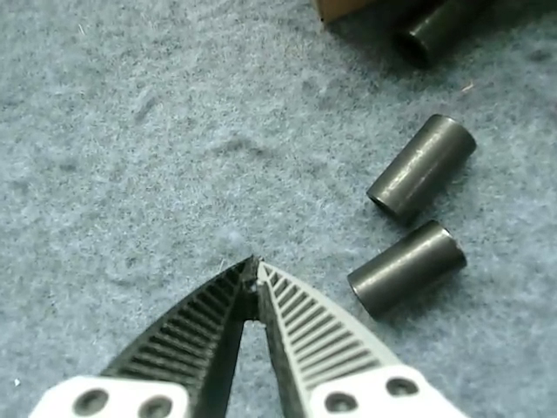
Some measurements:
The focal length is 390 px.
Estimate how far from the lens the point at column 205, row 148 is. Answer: The depth is 0.16 metres.
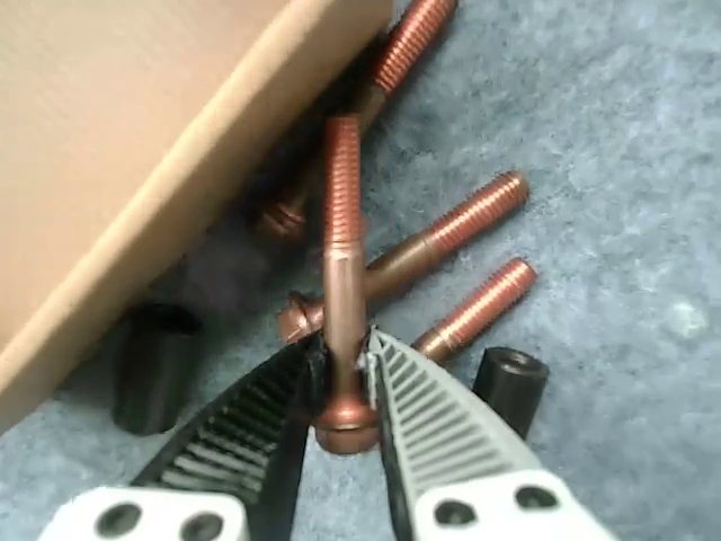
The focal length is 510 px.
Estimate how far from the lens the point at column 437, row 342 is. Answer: The depth is 0.14 metres.
